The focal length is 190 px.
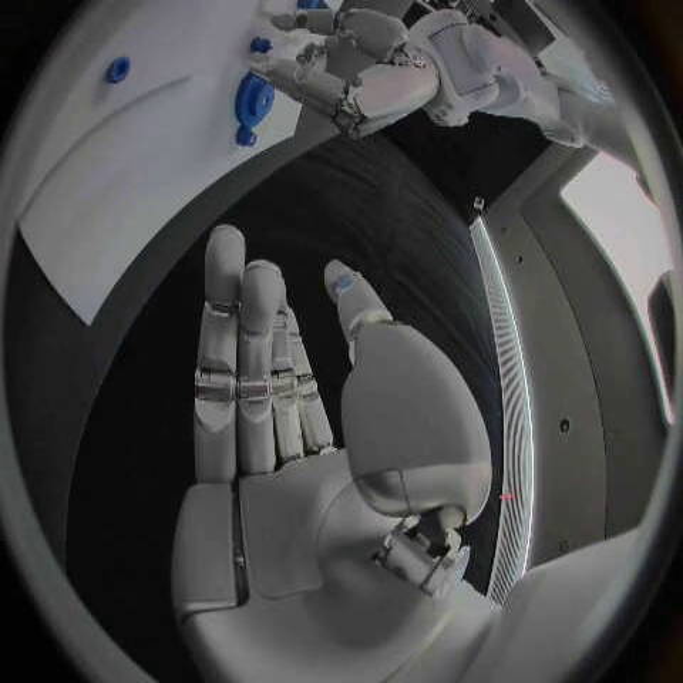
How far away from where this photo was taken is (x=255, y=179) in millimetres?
291

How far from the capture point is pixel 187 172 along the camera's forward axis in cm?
13.1

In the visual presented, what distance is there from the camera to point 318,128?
15.47 inches

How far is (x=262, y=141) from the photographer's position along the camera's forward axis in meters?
0.219
